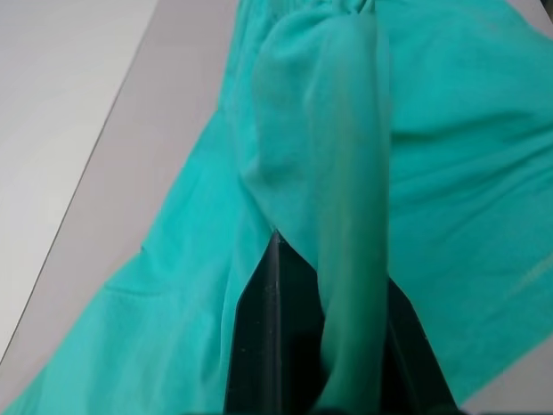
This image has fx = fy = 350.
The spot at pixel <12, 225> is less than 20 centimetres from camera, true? no
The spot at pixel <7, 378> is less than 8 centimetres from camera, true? no
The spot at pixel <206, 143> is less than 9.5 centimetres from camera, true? no
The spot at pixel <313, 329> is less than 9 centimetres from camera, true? yes
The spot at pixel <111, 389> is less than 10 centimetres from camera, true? no
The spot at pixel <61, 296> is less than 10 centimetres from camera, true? no
